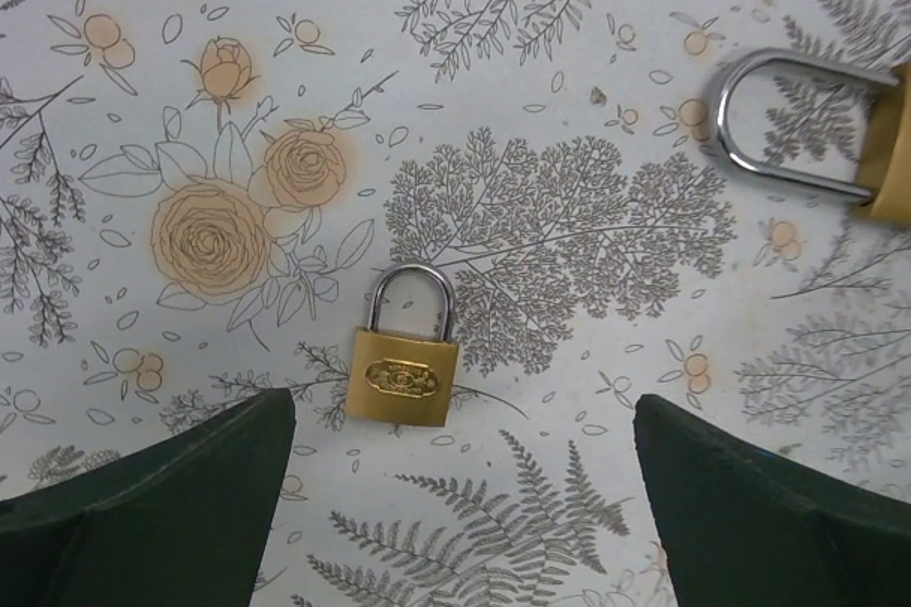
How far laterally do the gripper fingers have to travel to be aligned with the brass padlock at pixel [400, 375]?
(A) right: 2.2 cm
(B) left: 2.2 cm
B

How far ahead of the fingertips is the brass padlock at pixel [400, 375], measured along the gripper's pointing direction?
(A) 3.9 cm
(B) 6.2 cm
A

